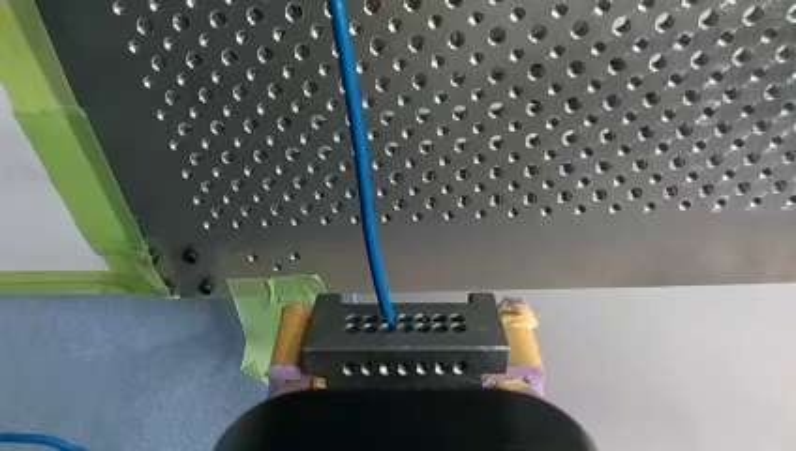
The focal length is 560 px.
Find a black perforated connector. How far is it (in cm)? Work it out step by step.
Pixel: (442, 359)
Edges: (303, 341), (505, 341)
Apparent span = 505 - 303 = 202 px
Physical span ≈ 3.9 cm
Distance from the camera = focal length × physical span / apparent span = 560 × 3.9 / 202 = 10.8 cm
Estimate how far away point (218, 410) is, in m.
0.505
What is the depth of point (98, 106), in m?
0.322
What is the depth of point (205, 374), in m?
0.486
